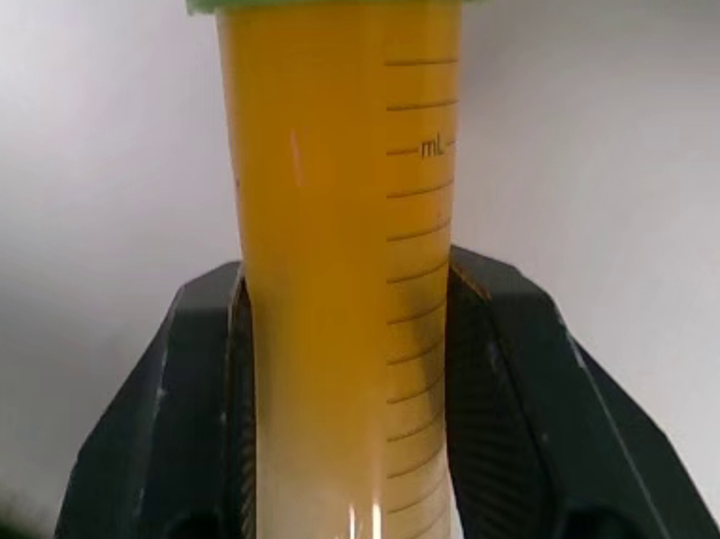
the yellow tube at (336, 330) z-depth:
8.2cm.
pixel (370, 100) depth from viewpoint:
7.3cm.
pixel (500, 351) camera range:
7.3cm.
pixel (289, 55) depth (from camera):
7.2cm.
